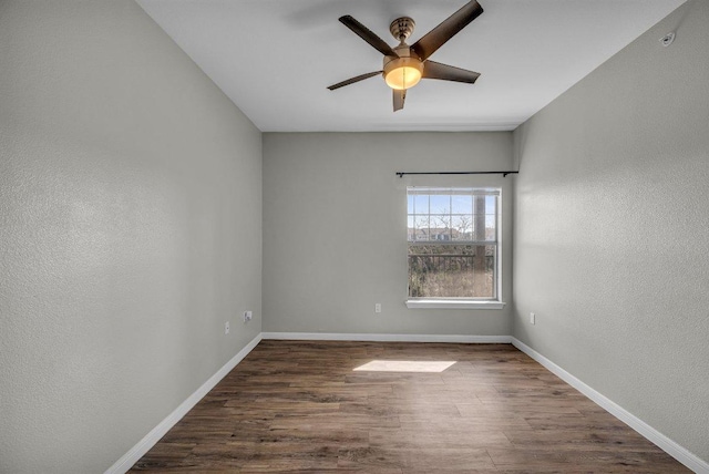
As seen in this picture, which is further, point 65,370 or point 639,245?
point 639,245

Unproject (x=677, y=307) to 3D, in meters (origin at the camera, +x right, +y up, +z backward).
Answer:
(1.94, -0.42, -2.05)

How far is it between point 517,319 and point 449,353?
39.6 inches

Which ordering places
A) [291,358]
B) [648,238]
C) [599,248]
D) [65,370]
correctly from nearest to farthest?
1. [65,370]
2. [648,238]
3. [599,248]
4. [291,358]

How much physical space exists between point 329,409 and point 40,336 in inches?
73.2

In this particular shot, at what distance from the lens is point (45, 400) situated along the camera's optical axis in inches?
56.0

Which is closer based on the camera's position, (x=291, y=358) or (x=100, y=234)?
(x=100, y=234)

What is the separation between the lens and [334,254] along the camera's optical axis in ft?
14.2

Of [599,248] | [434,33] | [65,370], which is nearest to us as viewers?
[65,370]

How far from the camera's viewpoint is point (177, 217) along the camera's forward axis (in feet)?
7.95

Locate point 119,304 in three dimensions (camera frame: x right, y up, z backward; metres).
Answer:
(-1.27, -0.36, -1.84)

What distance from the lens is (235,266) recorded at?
3512 millimetres

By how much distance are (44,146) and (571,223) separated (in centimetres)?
367

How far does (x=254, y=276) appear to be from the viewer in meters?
4.07

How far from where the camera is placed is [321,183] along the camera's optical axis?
4.32 m

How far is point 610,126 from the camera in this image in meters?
2.59

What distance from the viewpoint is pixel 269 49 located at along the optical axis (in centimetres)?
243

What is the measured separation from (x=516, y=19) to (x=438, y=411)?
8.99 feet

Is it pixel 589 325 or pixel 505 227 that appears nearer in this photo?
pixel 589 325

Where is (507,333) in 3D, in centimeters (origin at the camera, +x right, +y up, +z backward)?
(192, -121, -426)

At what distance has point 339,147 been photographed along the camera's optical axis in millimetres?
4312

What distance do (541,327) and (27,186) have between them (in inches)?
163

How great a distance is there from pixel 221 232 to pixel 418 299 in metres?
2.52
